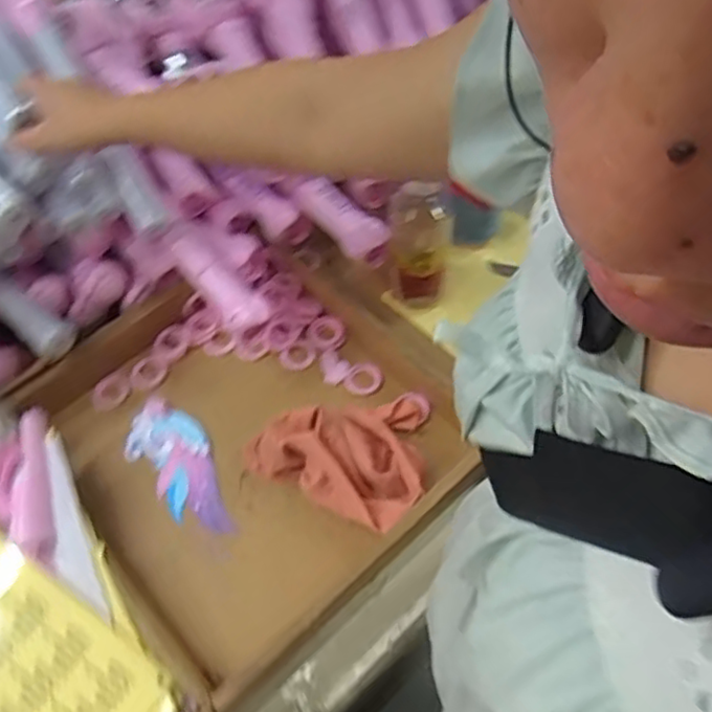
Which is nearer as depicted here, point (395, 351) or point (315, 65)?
point (315, 65)

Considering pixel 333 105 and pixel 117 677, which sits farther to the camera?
pixel 117 677

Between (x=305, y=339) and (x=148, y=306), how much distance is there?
17.3 cm

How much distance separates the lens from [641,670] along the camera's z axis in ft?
0.739

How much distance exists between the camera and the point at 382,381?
74.9 cm

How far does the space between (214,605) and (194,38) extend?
2.241 ft

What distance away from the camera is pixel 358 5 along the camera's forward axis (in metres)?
0.855

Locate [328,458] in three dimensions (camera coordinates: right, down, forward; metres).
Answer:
(-0.026, 0.097, 0.662)

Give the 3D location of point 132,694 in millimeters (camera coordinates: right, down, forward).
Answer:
(-180, 273, 562)

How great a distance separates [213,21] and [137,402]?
1.629ft

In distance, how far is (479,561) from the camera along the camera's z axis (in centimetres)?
31.3

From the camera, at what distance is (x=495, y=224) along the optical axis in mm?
816

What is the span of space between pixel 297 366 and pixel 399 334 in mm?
120

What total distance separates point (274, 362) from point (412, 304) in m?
0.166

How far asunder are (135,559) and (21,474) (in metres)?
0.129

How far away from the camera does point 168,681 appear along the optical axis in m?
0.568

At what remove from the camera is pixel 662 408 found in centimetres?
19.7

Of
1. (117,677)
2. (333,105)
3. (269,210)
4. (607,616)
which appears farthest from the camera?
(269,210)

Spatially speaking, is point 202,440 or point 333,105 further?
point 202,440

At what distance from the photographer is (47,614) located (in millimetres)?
599

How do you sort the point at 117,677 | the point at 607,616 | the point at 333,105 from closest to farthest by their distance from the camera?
the point at 607,616, the point at 333,105, the point at 117,677

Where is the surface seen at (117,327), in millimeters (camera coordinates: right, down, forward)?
(-253, -31, 742)

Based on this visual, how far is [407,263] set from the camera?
0.729m
